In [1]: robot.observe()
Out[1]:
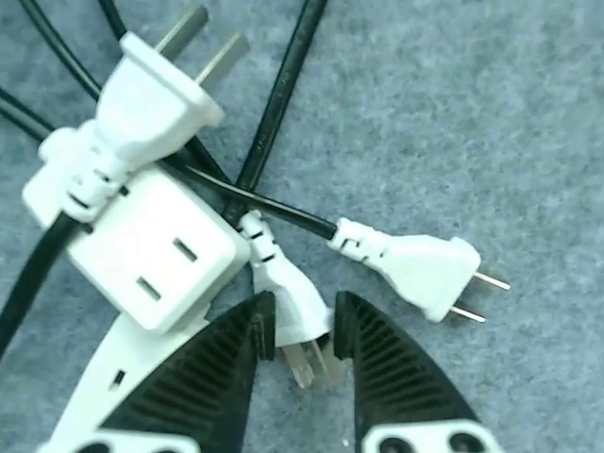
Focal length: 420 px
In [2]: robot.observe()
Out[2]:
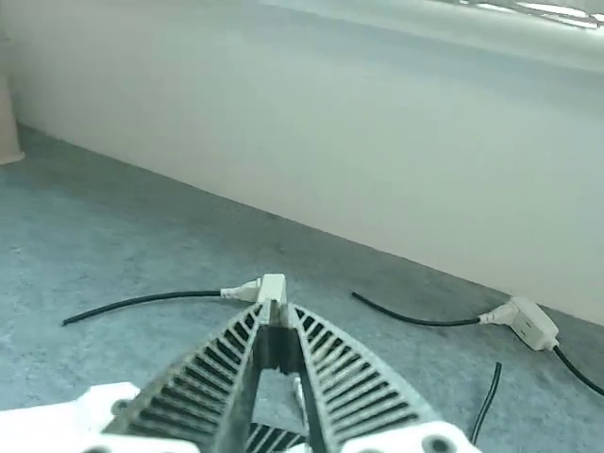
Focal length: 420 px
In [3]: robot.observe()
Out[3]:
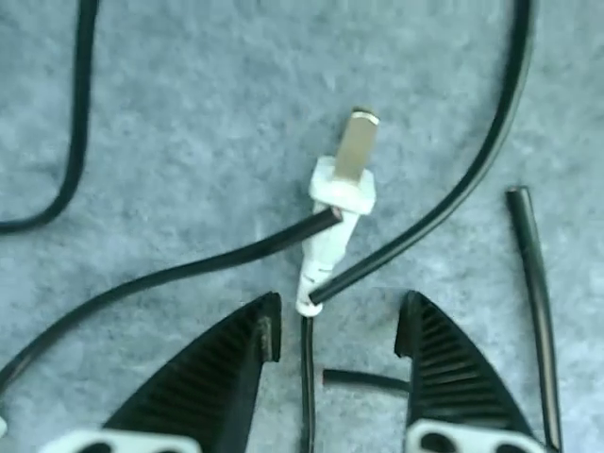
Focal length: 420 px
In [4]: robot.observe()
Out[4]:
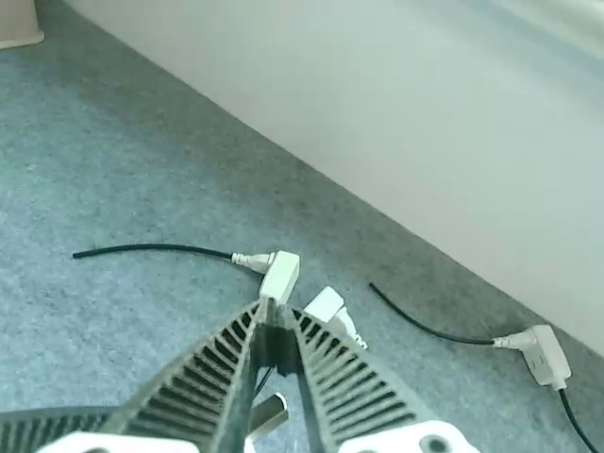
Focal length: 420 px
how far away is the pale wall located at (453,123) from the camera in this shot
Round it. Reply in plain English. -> Depth: 37 centimeters.
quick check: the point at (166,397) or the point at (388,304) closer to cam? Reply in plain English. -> The point at (166,397) is closer to the camera.
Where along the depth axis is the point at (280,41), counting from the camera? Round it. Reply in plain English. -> That's 42 centimeters.
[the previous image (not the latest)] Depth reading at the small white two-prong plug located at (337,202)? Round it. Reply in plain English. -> It's 11 centimeters away.
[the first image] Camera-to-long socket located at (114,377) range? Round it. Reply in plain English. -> Estimated at 14 centimeters.
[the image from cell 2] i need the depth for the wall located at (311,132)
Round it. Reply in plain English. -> The wall located at (311,132) sits about 48 centimeters away.
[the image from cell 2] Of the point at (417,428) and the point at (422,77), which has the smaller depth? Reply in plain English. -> The nearer one is the point at (417,428).
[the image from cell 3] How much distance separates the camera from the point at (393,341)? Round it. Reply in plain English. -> The point at (393,341) sits about 13 centimeters away.
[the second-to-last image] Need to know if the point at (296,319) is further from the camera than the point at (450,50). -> yes
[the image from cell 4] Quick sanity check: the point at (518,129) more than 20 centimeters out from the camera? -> yes
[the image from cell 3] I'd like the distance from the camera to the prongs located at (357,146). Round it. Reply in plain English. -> It's about 11 centimeters away.
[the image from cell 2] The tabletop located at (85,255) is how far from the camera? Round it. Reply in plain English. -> It's 42 centimeters away.
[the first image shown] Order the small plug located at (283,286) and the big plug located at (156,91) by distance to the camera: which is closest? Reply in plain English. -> The big plug, by the look of it.
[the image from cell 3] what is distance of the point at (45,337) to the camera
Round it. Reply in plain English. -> Estimated at 13 centimeters.
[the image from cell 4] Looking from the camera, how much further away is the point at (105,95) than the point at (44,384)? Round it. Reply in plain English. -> By about 19 centimeters.
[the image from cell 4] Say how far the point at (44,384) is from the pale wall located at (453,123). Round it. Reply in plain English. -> Best guess: 37 centimeters.
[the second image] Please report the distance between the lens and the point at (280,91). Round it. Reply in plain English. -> The depth is 47 centimeters.
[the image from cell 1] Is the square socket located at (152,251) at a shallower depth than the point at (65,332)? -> yes
